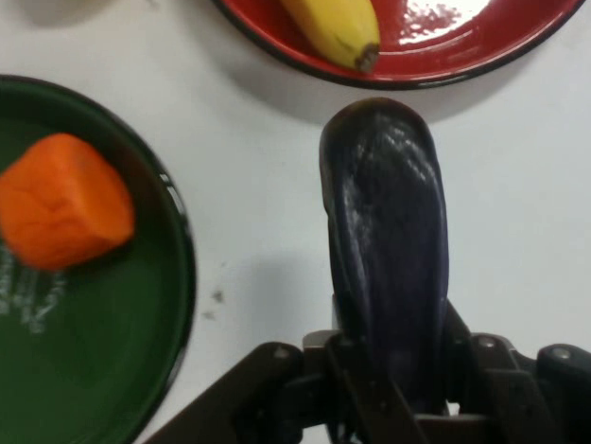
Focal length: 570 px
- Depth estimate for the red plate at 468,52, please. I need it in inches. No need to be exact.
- 13 in
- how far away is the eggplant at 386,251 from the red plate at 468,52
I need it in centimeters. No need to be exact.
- 21 cm
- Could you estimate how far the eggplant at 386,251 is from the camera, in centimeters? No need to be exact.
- 15 cm
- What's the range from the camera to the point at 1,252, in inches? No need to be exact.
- 12 in
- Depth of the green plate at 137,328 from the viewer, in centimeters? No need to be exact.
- 31 cm
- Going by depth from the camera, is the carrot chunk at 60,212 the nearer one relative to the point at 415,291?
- No
